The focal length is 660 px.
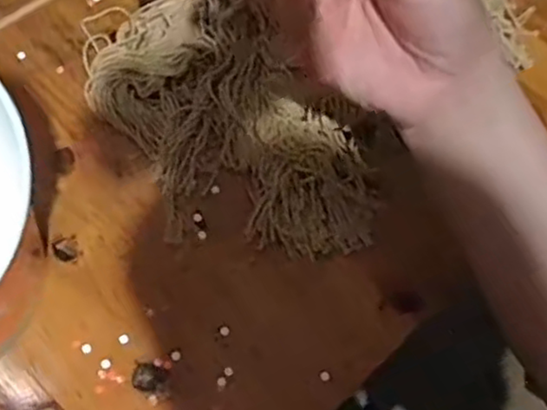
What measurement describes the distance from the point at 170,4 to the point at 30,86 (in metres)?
0.105

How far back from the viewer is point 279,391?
374 millimetres

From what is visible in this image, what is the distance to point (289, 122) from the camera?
1.339 feet

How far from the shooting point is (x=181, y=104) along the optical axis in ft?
1.370

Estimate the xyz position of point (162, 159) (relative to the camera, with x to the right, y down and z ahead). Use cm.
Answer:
(-7.0, -2.8, 40.8)

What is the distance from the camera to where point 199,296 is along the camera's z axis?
39.0 centimetres

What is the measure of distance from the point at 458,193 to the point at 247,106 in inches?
5.42

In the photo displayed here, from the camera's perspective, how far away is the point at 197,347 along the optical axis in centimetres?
37.8

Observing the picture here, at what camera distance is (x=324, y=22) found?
29.8 cm

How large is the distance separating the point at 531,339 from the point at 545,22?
238 mm

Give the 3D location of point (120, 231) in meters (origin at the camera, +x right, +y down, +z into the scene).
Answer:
(-0.094, 0.016, 0.396)

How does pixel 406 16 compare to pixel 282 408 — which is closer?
pixel 406 16

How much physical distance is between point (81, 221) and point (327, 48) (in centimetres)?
18.4

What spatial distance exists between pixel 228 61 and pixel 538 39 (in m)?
0.211

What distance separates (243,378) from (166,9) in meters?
0.240

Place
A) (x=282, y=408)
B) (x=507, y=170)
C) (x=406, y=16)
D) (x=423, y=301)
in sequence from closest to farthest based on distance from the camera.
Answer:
(x=406, y=16) → (x=507, y=170) → (x=282, y=408) → (x=423, y=301)

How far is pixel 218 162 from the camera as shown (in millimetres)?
413

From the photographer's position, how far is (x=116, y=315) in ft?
1.238

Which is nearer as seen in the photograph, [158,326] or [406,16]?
[406,16]

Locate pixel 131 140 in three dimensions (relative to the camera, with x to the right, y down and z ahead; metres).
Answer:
(-0.091, -0.040, 0.414)

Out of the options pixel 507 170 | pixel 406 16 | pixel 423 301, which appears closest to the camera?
pixel 406 16

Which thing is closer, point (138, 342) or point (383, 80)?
point (383, 80)

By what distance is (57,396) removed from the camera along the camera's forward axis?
35.5cm
